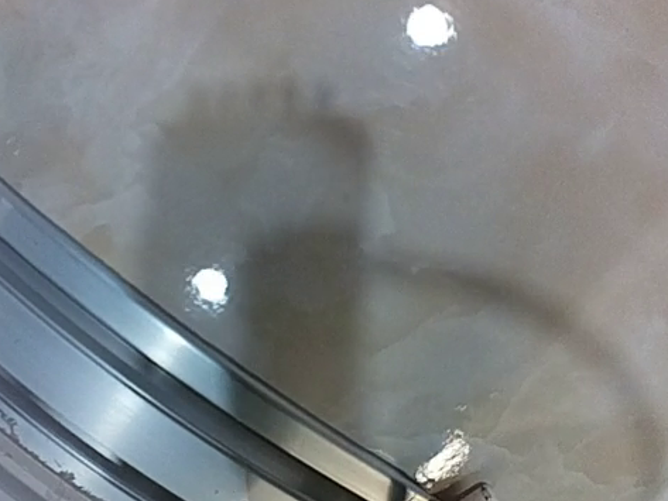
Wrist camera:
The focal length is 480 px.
- Not the pixel distance, the real one: how far is point column 379, row 292 from the metal rail near column 72, row 366? Round it. Tell me briefly.
- Roughly 0.06 m in a straight line.
- I need to know: is point column 61, row 401 over 0.2 m from the camera? (Y/N)
- N.
- Compute the depth of the metal rail near column 72, row 366 in camera coordinates. Round it. Tell me briefly.
- Looks like 0.09 m.
- Tell me if point column 45, row 7 is beyond 0.2 m from the camera. (Y/N)
- N.
